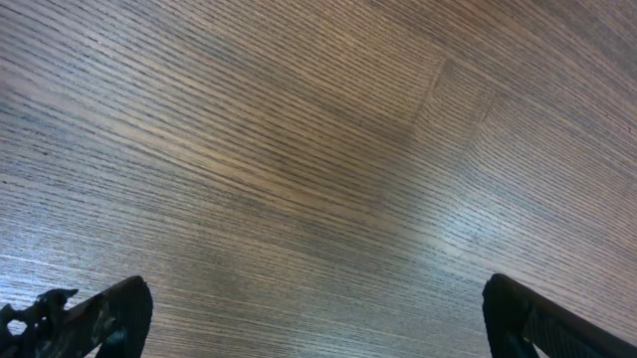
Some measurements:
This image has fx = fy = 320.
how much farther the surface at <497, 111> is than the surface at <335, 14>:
1.3 inches.
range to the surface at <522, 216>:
7.7 inches.
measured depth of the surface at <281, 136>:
5.8 inches.
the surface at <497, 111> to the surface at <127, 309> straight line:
7.5 inches.
